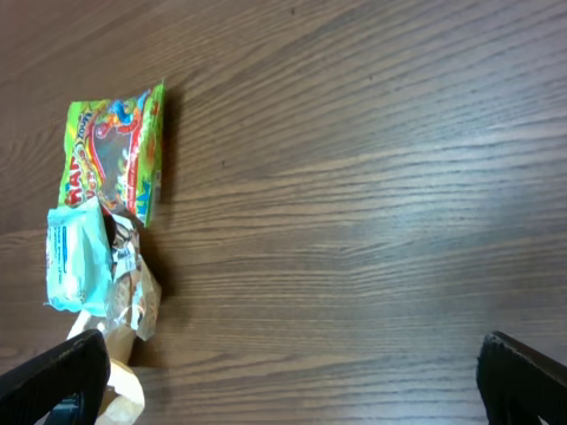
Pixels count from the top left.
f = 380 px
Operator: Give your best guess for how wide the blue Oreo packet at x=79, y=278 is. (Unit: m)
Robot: 0.070
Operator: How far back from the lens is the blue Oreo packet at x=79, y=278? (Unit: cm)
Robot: 40.1
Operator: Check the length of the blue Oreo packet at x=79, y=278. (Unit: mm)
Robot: 115
